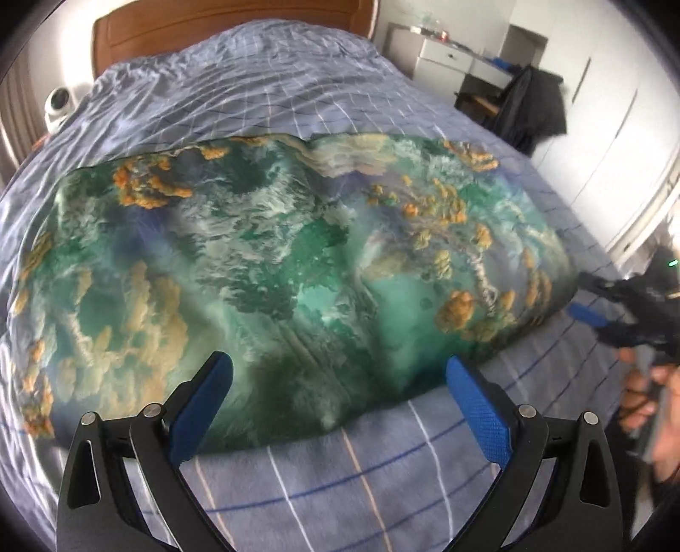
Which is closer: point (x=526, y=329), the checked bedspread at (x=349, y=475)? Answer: The nearer one is the checked bedspread at (x=349, y=475).
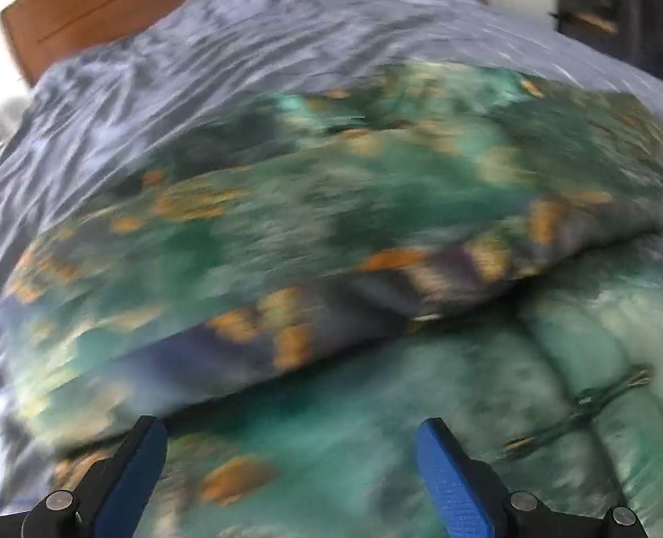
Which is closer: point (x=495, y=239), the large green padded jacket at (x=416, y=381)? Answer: The nearer one is the large green padded jacket at (x=416, y=381).
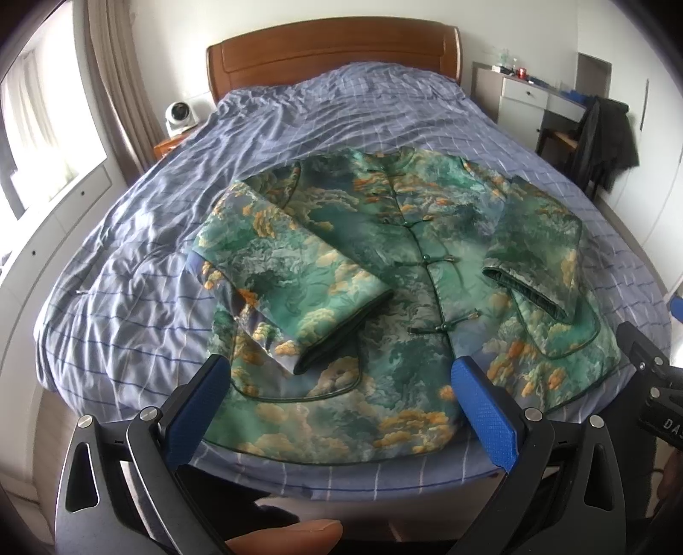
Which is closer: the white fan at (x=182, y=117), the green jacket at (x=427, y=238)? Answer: The nearer one is the green jacket.
